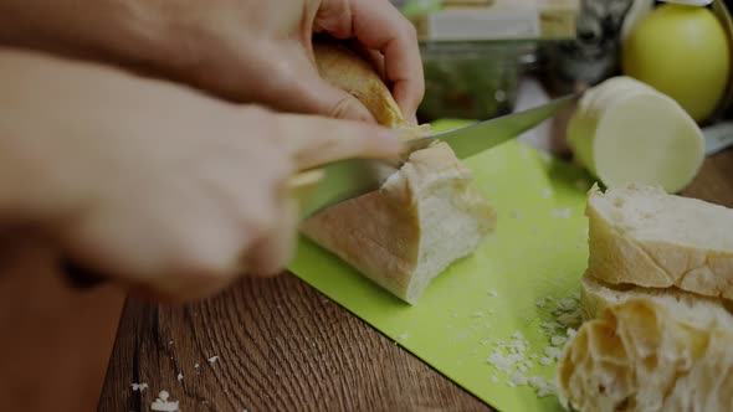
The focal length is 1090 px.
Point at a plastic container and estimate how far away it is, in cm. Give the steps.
Position in the image: (472, 78)
Endpoints: (425, 92), (534, 60)
Span in pixels = sqrt((534 - 425)^2 + (92 - 60)^2) = 114 px
Actual span: about 9.1 cm
Depth = focal length * actual span / span in pixels = 1090 * 9.1 / 114 = 87.0 cm
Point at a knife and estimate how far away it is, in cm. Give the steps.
Position in the image: (377, 171)
Endpoints: (67, 279), (578, 97)
Span in pixels = sqrt((578 - 67)^2 + (279 - 97)^2) = 542 px
Actual span: about 28.8 cm
Depth = focal length * actual span / span in pixels = 1090 * 28.8 / 542 = 57.9 cm
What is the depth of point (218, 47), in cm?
57.9
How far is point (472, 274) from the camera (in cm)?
69.0
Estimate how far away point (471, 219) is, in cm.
69.8
